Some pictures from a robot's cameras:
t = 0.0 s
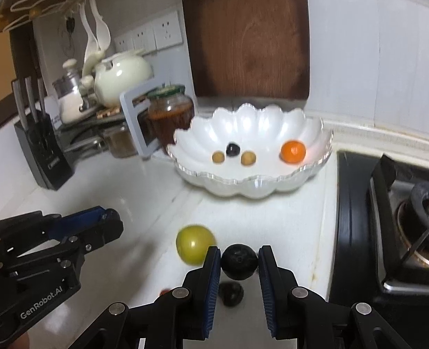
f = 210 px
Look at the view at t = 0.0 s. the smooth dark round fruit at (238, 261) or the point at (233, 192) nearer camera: The smooth dark round fruit at (238, 261).
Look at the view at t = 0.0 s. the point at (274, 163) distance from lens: 37.5 centimetres.
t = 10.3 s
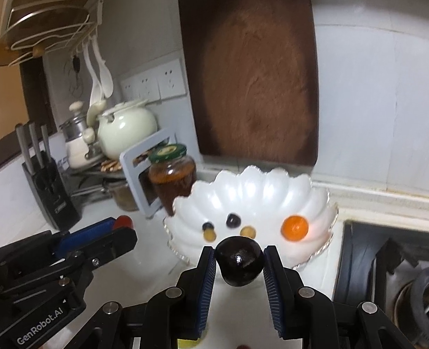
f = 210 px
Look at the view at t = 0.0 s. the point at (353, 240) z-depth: 21.7 centimetres.
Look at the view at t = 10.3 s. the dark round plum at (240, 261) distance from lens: 10.6 centimetres.
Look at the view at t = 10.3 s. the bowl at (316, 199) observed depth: 35.5 centimetres.
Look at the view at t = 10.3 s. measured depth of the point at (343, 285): 23.1 centimetres.
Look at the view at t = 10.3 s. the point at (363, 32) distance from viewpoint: 23.3 centimetres.
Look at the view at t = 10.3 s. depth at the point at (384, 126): 28.6 centimetres.
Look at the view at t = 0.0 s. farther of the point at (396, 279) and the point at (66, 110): The point at (66, 110).
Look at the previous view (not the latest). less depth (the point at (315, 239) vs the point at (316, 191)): The point at (315, 239).
